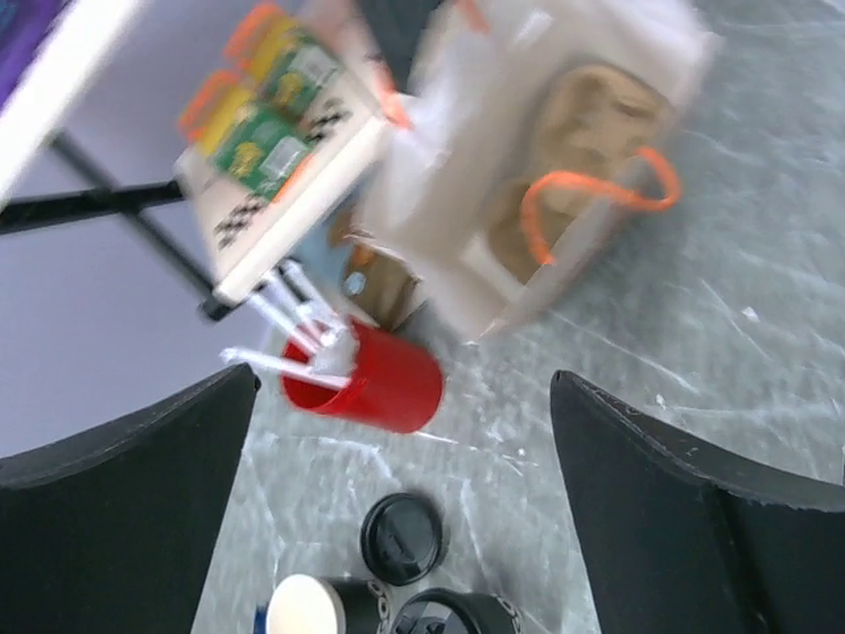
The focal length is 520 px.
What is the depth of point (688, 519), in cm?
7.4
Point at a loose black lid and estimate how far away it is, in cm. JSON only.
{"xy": [403, 536], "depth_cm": 56.0}
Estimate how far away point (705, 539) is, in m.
0.07
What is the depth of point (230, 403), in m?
0.13
